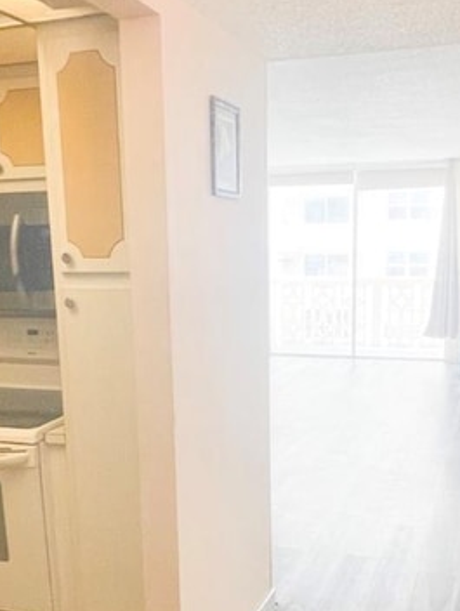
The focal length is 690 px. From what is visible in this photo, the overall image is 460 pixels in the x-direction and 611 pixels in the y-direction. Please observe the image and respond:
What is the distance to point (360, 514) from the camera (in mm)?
3763

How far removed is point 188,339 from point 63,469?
0.68 meters

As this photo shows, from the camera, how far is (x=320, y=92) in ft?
14.5

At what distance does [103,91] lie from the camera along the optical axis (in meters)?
2.13

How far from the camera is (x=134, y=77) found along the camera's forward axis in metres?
1.93

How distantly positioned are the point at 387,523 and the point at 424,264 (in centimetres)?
538

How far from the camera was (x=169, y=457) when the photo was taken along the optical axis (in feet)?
6.45

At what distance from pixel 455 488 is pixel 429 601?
4.80 ft

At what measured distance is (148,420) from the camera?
1.98m

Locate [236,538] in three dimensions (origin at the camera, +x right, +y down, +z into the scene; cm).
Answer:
(3, 86, 242)

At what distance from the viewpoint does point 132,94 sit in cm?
194

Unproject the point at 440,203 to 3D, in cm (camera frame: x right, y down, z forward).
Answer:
(249, -115, 824)

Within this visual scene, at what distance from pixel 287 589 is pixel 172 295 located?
5.58ft

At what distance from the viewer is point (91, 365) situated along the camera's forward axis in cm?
222

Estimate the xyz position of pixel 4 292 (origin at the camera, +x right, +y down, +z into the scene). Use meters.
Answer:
(-0.81, -0.03, 2.57)

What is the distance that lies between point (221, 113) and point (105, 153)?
38 cm

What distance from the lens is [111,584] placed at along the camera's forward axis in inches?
88.8

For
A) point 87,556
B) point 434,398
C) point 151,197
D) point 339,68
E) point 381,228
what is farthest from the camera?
point 381,228

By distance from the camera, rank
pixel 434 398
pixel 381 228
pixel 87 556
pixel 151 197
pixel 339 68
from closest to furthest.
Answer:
pixel 151 197, pixel 87 556, pixel 339 68, pixel 434 398, pixel 381 228

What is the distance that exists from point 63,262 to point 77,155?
0.33 m

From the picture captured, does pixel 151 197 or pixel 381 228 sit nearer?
pixel 151 197

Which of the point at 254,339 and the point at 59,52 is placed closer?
the point at 59,52

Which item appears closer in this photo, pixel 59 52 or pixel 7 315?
pixel 59 52
